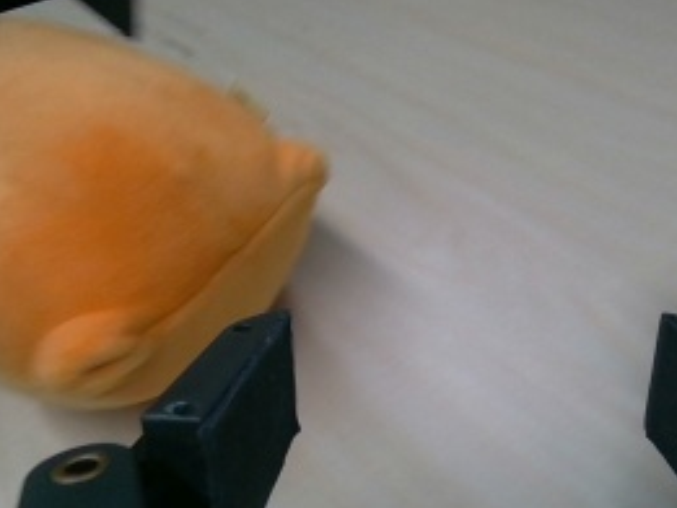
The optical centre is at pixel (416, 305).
[request] Estimate the offset from the camera to the small pointed ear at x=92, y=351 in centimetres, expressed along x forward, y left, z up.
[reply] [14.4, 8.4, -1.2]
[request] pos of the plush toy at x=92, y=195 relative to cam, x forward, y left, z up, in centimetres
[reply] [14.6, 8.5, 2.9]
